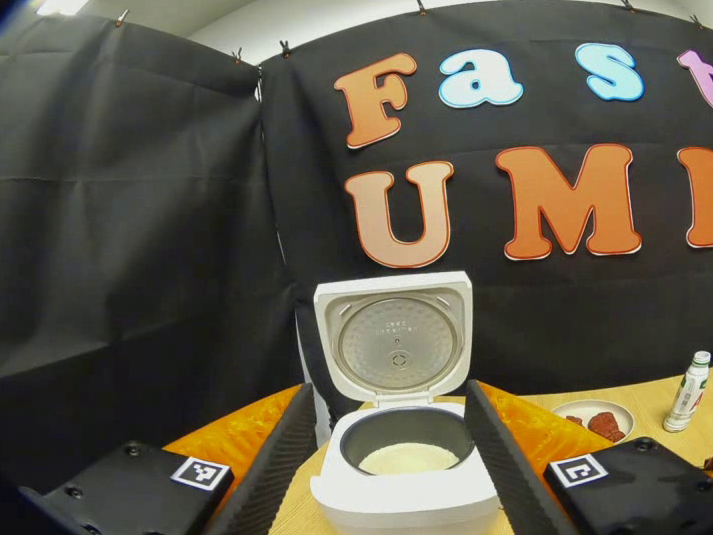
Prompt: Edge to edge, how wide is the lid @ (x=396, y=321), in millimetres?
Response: Roughly 234 millimetres.

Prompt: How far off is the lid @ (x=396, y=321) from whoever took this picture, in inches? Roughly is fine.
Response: I'd say 19 inches.

